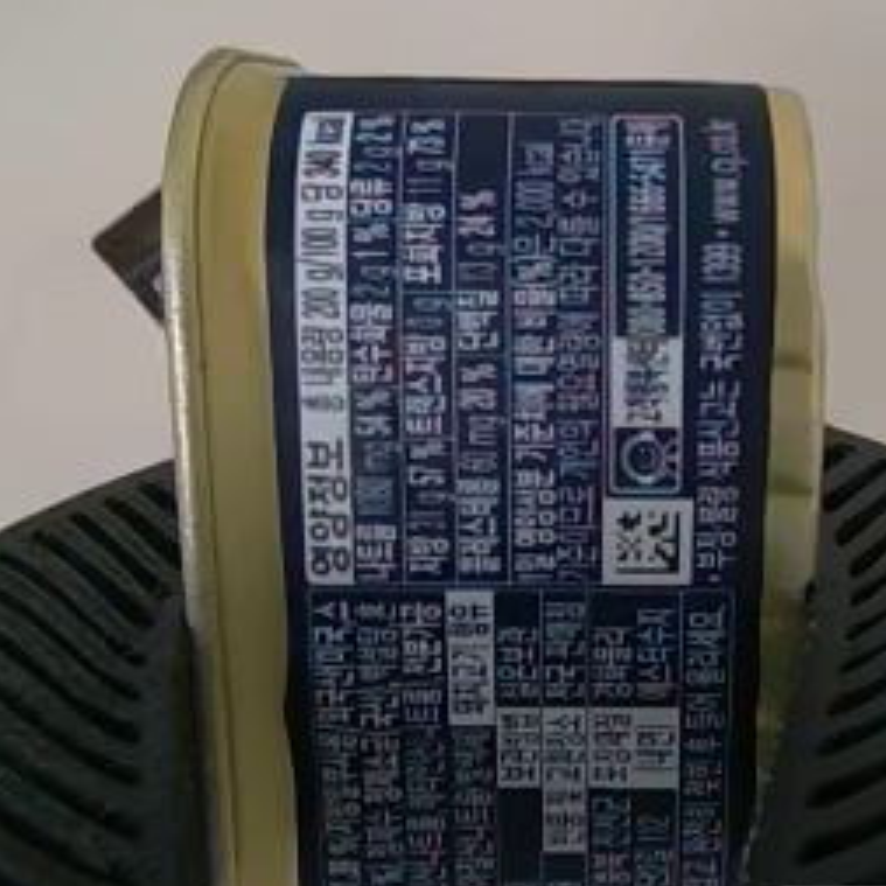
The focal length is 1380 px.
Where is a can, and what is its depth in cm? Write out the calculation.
Pixel: (495, 320)
Edges: (188, 589), (810, 557)
Apparent size = √((810 − 188)² + (589 − 557)²) = 623 px
Actual size ≈ 4.5 cm
Depth = focal length × actual size ÷ apparent size = 1380 × 4.5 ÷ 623 = 10.0 cm
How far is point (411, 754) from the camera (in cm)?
10.2
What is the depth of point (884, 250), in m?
0.319
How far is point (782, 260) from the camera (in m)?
0.097
